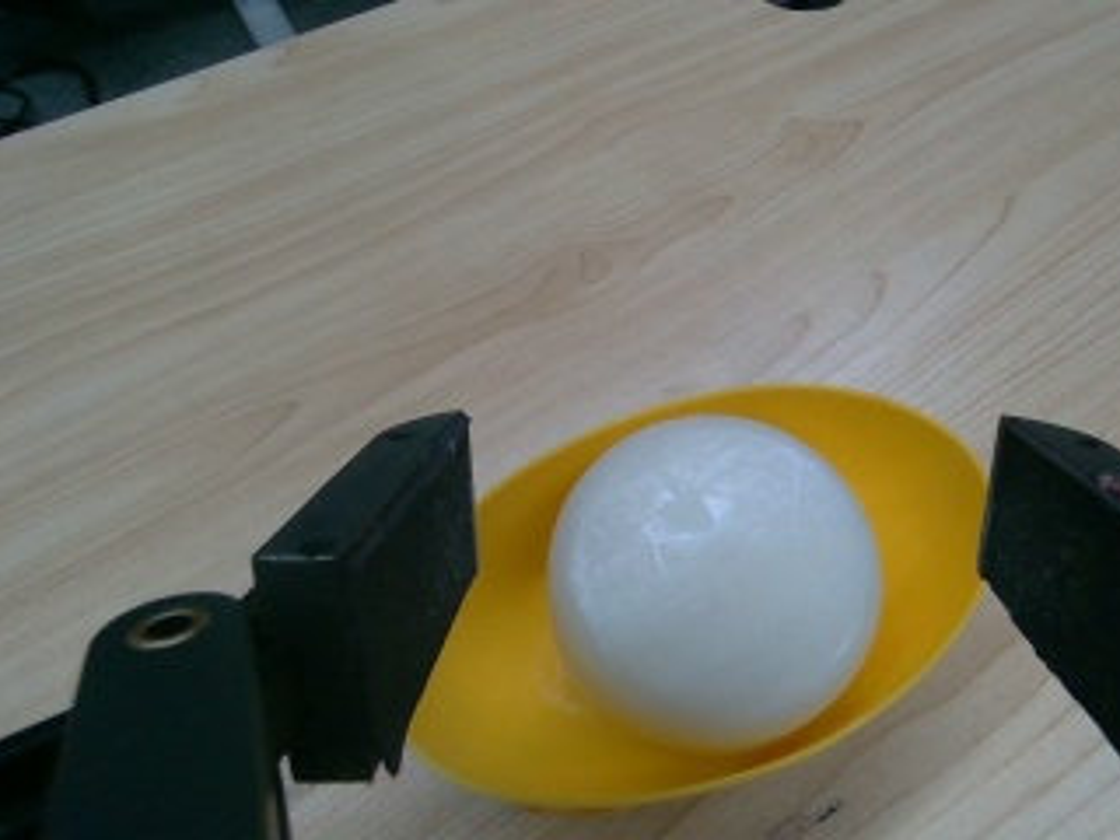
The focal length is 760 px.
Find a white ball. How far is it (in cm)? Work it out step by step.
Pixel: (712, 544)
Endpoints: (551, 582), (880, 582)
Span in pixels = 880 - 551 = 329 px
Physical span ≈ 6.2 cm
Depth = focal length * physical span / span in pixels = 760 * 6.2 / 329 = 14.3 cm
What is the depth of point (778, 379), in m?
0.238
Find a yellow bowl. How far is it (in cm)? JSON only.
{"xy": [512, 733], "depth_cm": 15.2}
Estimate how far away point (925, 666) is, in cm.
14.0
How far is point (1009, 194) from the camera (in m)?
0.279
